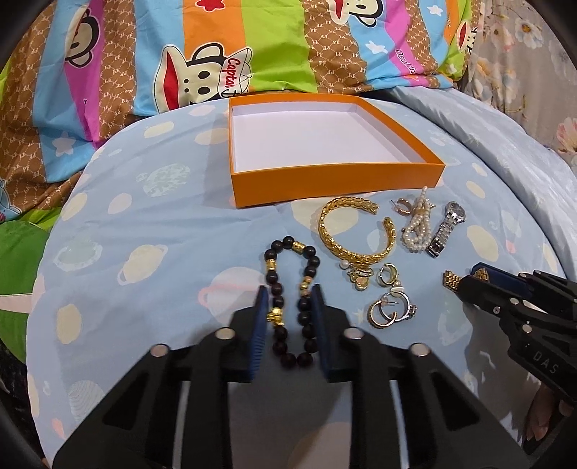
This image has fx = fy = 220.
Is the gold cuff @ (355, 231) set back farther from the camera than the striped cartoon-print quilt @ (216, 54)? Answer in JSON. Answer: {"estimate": false}
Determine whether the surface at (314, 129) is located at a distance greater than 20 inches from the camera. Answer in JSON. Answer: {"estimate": false}
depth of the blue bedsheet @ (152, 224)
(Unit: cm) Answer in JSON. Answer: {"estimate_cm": 15.9}
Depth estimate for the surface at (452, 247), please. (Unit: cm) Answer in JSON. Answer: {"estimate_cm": 15.3}
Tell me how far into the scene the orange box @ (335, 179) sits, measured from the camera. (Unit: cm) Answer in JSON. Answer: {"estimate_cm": 17.0}
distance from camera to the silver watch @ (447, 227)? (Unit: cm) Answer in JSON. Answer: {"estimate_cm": 16.0}
